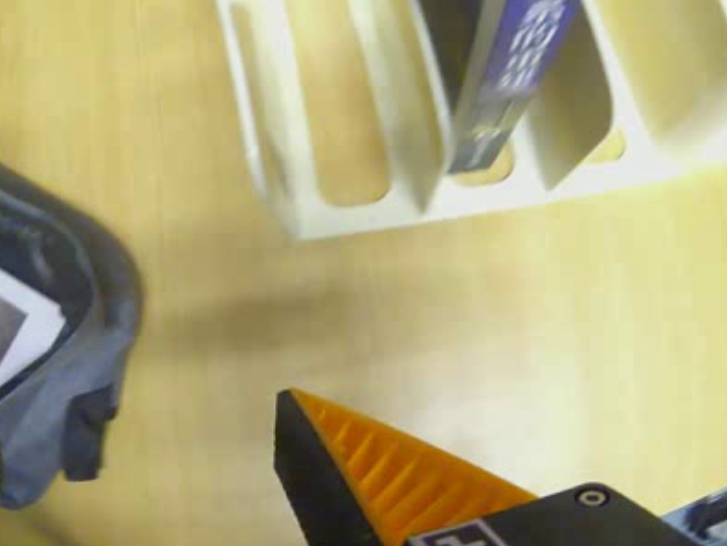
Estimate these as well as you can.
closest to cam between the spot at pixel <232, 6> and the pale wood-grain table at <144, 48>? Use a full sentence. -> Of the spot at pixel <232, 6> and the pale wood-grain table at <144, 48>, the one in front from the camera's view is the spot at pixel <232, 6>.
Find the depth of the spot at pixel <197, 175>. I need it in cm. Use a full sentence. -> The camera is separated from the spot at pixel <197, 175> by 38.1 cm.
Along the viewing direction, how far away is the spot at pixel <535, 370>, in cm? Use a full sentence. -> Along the camera's viewing axis, the spot at pixel <535, 370> is 35.9 cm out.
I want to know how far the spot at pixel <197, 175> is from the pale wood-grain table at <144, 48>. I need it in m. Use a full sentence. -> The distance of the spot at pixel <197, 175> from the pale wood-grain table at <144, 48> is about 0.128 m.
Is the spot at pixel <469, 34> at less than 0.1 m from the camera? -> no
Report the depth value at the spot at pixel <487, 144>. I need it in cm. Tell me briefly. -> The depth of the spot at pixel <487, 144> is 30.6 cm.
